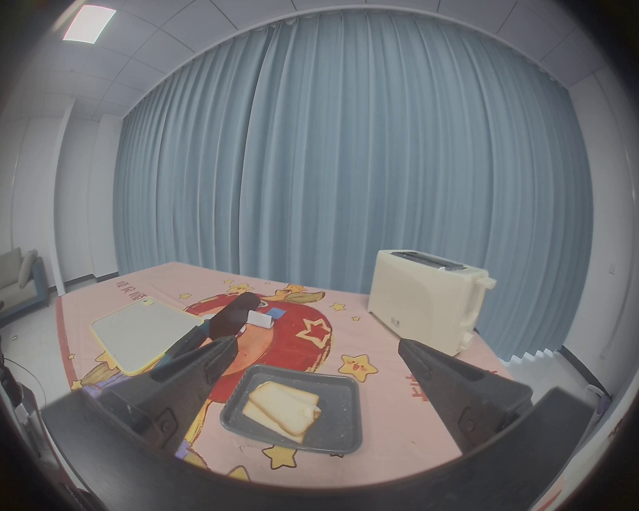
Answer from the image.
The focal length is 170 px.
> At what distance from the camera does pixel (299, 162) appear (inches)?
Depth: 36.9 in.
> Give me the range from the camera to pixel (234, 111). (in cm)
Its depth is about 96.2 cm.
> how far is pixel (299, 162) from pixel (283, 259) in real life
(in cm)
Around 60.7 cm.
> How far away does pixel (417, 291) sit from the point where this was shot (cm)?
It's roughly 26.8 cm from the lens.
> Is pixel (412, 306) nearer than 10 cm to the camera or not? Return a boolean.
False
